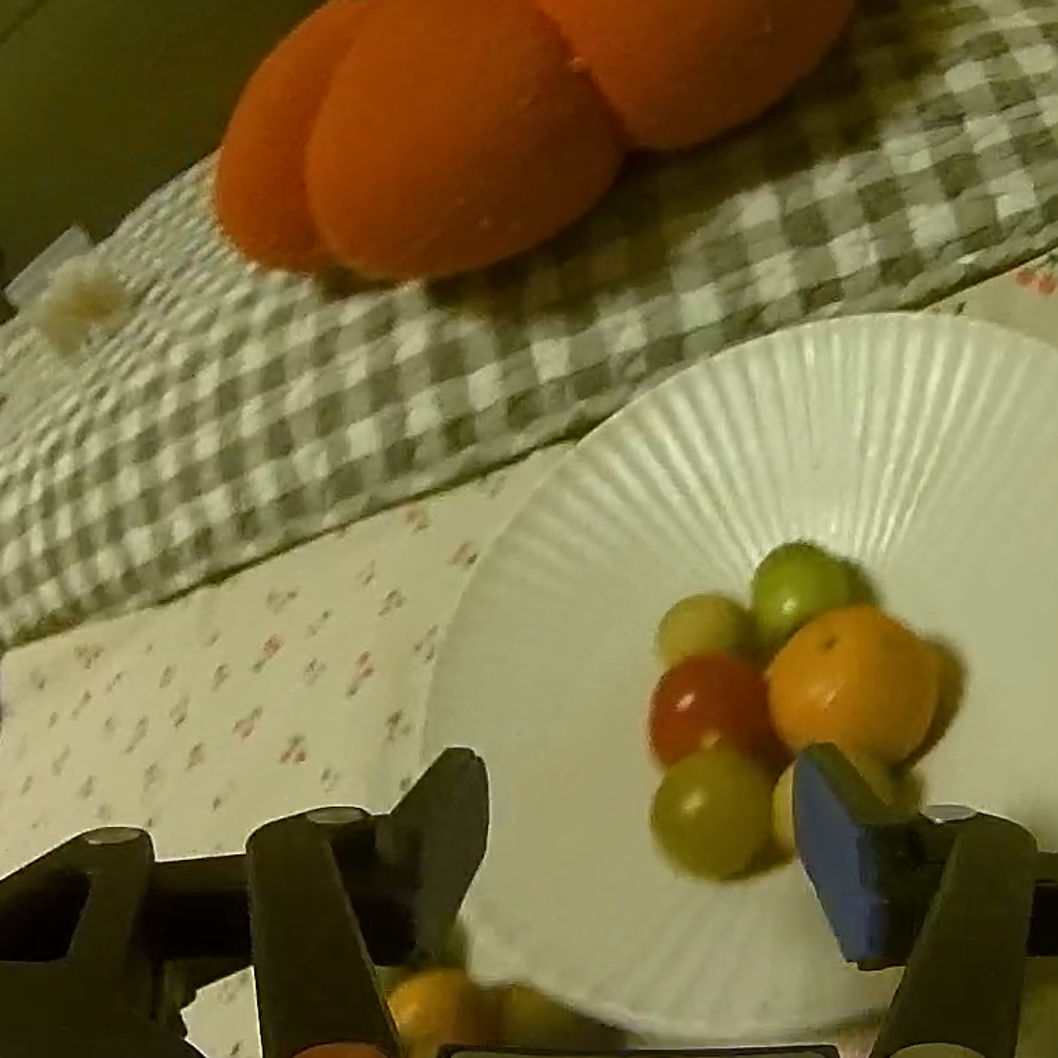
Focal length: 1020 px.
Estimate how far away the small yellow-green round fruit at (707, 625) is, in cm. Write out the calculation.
Real span: about 2.6 cm
Edges: (656, 634), (749, 619)
Span in the image = sqrt((749 - 656)^2 + (634 - 619)^2) = 94 px
Distance = focal length * real span / span in the image = 1020 * 2.6 / 94 = 28.2 cm
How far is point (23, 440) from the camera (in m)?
0.554
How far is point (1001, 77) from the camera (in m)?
0.338
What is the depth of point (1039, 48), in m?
0.337
